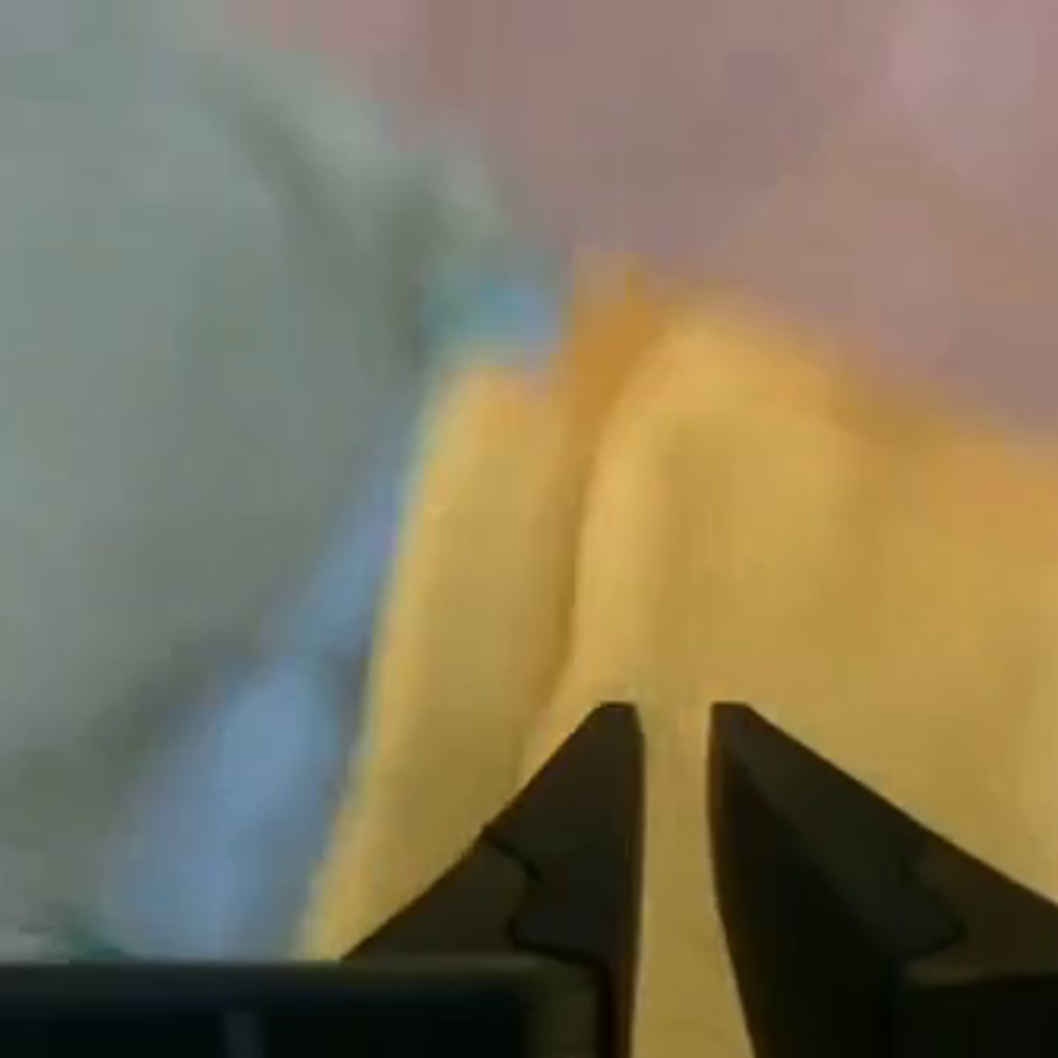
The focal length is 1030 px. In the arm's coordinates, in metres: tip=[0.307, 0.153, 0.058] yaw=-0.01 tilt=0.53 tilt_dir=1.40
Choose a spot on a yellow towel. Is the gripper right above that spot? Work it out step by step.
Yellow towel: at (829, 664)
Going straight down, the gripper lands at: (611, 756)
Gap right in the picture ≈ 0.029 m
Gap up in the picture ≈ 0.012 m
Picture right, in the arm's axes = (cos(yaw), sin(yaw)) = (cos(-0.01), sin(-0.01)) = (1.000, -0.010)
Picture up, in the arm's axes = (-sin(yaw), cos(yaw)) = (0.010, 1.000)
Move = gap right × picture right + gap up × picture up = 0.029 × (1.000, -0.010) + 0.012 × (0.010, 1.000) = (0.029, 0.012) m
Goal = tip + move = (0.307, 0.153) + (0.029, 0.012) = (0.336, 0.165) m
Distance to move = √(0.029² + 0.012²) = 0.031 m
Lined up (within 0.02 m)? 0.031 ≥ 0.02, so no
